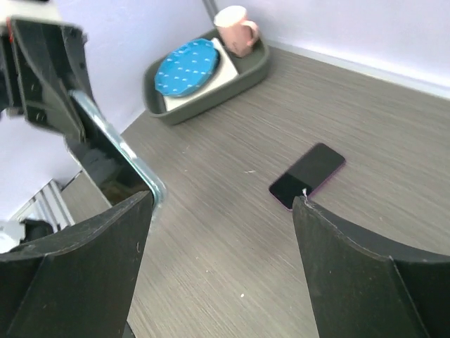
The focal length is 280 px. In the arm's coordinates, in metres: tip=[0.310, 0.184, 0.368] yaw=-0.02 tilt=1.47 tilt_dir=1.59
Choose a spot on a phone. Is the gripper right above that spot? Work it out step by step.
Phone: at (320, 162)
Where the gripper would land: (304, 298)
Gap right in the picture ≈ 0.066 m
Gap up in the picture ≈ 0.234 m
Picture right, in the arm's axes = (cos(yaw), sin(yaw)) = (cos(-0.02), sin(-0.02)) = (1.000, -0.020)
Picture up, in the arm's axes = (-sin(yaw), cos(yaw)) = (0.020, 1.000)
Move = gap right · picture right + gap up · picture up = 0.066 · (1.000, -0.020) + 0.234 · (0.020, 1.000) = (0.071, 0.233) m
Goal = tip + move = (0.310, 0.184) + (0.071, 0.233) = (0.381, 0.417) m
Length of the move = √(0.071² + 0.233²) = 0.244 m
Lined up (within 0.02 m)? 0.244 ≥ 0.02, so no
